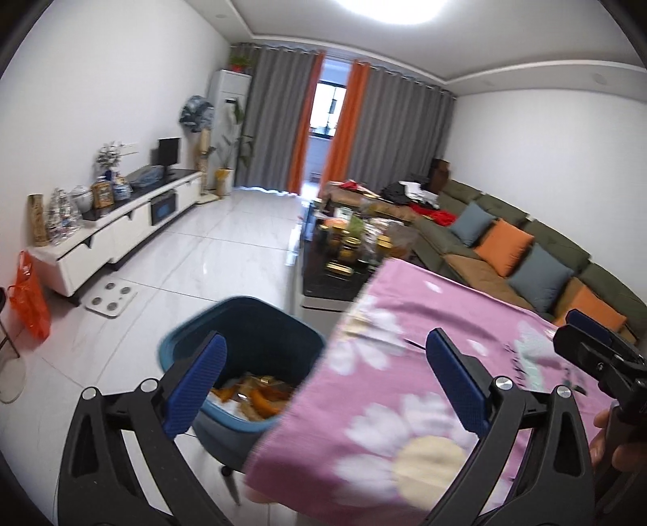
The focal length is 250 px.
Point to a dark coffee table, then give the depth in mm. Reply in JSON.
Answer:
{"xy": [334, 279], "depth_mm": 1043}

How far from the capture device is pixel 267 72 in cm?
285.7

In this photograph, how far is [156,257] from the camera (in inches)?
61.40

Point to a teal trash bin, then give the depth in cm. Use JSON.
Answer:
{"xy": [242, 344], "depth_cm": 39.3}

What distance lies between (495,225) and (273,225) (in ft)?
7.121

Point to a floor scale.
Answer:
(111, 297)

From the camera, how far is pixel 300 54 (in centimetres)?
274.4

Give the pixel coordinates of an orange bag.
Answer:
(30, 295)

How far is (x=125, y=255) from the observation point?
1384 mm

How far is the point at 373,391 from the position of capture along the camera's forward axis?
0.730ft

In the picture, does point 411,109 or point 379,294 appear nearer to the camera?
point 379,294

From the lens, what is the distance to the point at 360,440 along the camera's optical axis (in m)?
0.169

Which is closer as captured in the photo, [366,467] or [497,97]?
[366,467]

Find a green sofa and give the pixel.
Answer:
[554, 241]

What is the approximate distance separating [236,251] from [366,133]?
274.2cm

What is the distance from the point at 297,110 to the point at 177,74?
1879 millimetres

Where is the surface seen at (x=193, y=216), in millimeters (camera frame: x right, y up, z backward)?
(-1408, 488, -2373)

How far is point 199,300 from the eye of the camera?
1.304 m

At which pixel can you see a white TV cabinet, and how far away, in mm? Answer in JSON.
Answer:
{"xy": [113, 230], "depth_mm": 1189}

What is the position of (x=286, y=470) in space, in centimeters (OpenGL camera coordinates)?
(-2.9, -15.5, -13.5)

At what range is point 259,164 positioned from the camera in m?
3.522

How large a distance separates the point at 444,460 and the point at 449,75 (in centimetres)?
410.2

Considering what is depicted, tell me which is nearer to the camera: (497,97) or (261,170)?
(497,97)
